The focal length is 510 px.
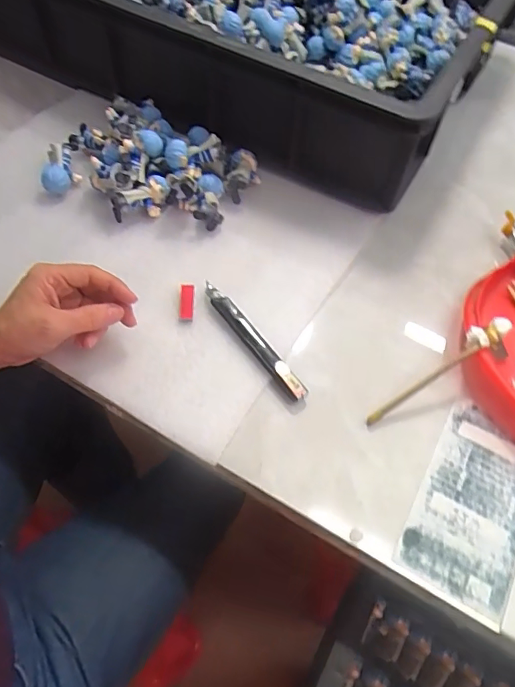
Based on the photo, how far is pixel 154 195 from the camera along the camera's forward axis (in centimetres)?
51.3

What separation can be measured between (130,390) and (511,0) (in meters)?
0.636

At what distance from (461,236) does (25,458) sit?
0.586 metres

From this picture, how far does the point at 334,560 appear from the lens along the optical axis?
1.031 meters

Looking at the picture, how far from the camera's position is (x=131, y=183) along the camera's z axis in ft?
1.647

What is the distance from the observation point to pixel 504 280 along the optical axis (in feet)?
1.631

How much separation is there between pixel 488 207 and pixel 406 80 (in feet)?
0.627

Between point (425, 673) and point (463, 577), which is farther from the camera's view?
point (425, 673)

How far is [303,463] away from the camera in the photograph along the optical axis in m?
0.396

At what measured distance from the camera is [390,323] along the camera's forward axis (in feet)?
1.526

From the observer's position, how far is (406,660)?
53.2 centimetres

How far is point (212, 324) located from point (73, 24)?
0.382 m

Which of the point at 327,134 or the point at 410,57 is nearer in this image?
the point at 327,134

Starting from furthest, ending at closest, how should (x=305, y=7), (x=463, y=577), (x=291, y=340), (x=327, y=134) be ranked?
1. (x=305, y=7)
2. (x=327, y=134)
3. (x=291, y=340)
4. (x=463, y=577)

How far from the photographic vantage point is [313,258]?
510 millimetres

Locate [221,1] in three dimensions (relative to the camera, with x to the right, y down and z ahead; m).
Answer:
(-0.047, -0.452, 0.669)

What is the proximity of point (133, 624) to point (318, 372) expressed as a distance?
311mm

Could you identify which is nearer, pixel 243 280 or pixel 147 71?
pixel 243 280

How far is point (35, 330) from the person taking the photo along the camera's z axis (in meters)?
0.378

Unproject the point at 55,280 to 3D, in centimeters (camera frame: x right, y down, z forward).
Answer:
(-15.8, -4.9, 39.4)

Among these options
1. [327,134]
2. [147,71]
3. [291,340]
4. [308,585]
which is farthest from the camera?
[308,585]

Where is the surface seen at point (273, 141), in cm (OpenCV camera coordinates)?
(1.8, -21.6, 54.1)

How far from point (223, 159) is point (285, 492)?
0.341m
